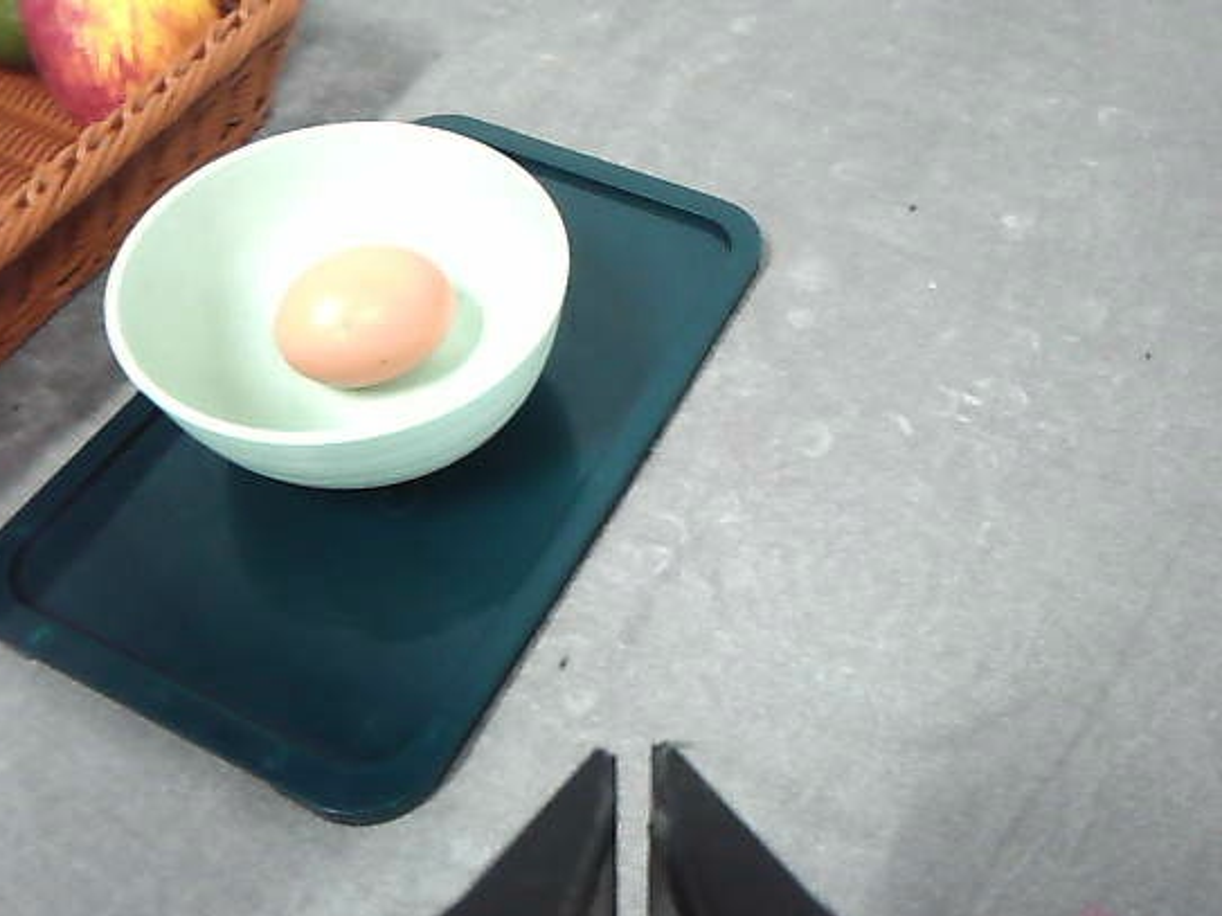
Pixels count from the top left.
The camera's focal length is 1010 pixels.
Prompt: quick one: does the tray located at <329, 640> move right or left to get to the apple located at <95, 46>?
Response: left

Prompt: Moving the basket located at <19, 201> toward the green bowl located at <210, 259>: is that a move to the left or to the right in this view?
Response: right

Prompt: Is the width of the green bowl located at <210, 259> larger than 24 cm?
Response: nope

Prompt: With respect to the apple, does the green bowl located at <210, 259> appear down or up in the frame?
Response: down

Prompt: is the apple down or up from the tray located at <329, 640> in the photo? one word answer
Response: up

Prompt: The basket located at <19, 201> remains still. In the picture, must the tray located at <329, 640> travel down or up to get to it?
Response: up

